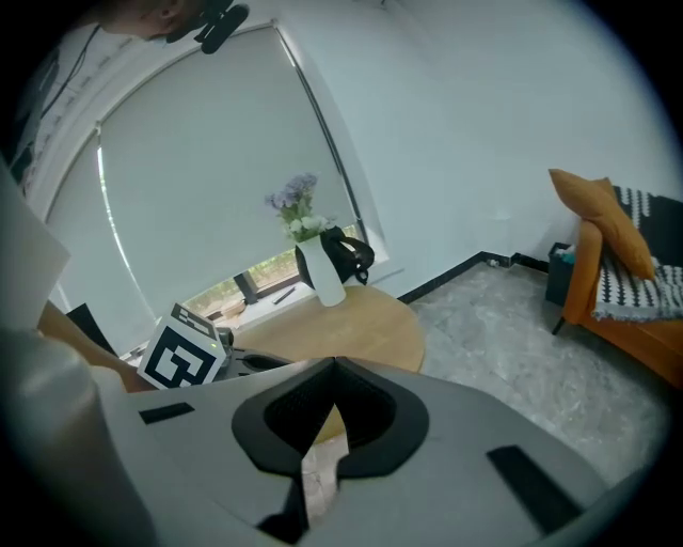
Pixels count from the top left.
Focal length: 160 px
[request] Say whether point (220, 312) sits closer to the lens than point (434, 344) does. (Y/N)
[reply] N
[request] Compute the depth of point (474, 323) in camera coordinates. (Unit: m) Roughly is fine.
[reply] 0.71 metres
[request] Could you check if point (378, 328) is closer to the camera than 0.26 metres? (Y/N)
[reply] N
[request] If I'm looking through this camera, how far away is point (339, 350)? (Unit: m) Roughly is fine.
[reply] 0.35 metres
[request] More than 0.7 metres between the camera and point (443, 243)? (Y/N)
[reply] Y
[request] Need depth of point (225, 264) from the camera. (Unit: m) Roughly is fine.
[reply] 0.91 metres
